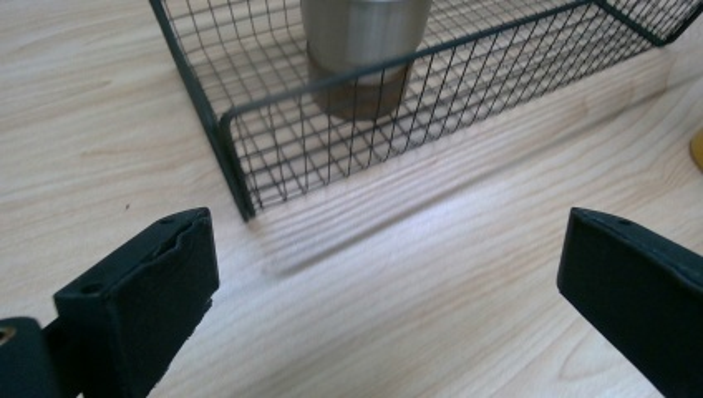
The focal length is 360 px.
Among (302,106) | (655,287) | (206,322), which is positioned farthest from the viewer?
(302,106)

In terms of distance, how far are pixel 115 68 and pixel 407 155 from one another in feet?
0.69

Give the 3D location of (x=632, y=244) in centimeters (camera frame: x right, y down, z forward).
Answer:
(5.3, 0.9, 6.7)

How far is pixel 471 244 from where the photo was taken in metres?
0.20

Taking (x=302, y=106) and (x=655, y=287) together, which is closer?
(x=655, y=287)

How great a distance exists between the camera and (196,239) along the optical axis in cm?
7.7

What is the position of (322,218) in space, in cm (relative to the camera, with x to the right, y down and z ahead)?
(-1.6, 1.0, 20.0)

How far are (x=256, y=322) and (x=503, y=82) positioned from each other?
235 mm

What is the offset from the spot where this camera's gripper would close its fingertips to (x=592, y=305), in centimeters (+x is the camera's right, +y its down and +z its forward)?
(4.3, 1.6, -3.6)

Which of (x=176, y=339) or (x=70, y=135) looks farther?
(x=70, y=135)

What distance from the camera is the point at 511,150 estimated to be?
234 millimetres

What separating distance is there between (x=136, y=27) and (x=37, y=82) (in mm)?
78

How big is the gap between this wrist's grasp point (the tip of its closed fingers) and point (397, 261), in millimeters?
82

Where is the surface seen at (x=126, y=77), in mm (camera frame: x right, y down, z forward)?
(-155, -84, 246)

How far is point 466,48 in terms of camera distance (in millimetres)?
282

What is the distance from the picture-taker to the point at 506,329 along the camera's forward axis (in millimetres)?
176

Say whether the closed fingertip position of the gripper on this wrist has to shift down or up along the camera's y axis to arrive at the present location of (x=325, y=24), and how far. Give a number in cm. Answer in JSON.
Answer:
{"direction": "up", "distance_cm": 10.0}

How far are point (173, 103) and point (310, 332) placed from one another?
173 mm

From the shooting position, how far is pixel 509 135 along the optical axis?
241 mm

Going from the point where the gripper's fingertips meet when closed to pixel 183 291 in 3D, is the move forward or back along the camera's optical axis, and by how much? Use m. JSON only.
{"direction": "back", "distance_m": 0.041}

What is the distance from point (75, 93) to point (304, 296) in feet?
0.68

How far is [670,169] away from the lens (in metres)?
0.23

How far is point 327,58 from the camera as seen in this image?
0.21m

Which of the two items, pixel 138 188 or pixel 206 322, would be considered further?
pixel 138 188

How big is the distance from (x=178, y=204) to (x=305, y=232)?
0.239 feet

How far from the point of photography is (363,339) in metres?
0.17

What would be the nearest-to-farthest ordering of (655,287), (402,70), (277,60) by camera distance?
(655,287) → (402,70) → (277,60)
